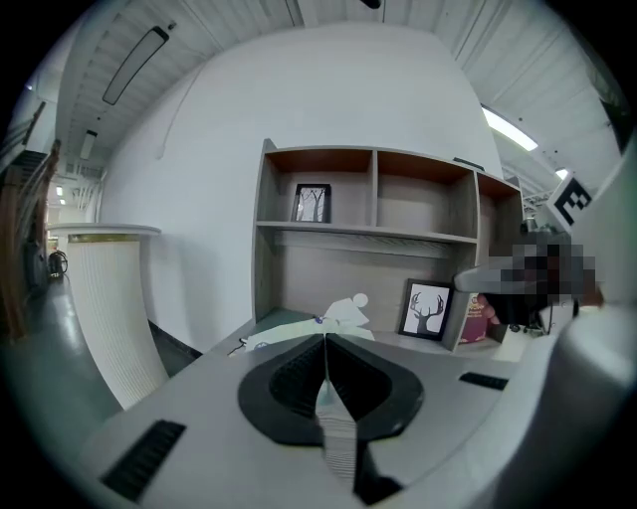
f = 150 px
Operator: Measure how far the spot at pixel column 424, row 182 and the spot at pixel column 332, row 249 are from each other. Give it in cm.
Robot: 39.7
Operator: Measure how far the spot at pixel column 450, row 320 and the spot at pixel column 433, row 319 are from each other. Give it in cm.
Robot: 5.6
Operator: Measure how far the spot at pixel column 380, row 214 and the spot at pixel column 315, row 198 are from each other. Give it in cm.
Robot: 21.9
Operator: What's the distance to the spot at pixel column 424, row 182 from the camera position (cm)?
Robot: 42.7
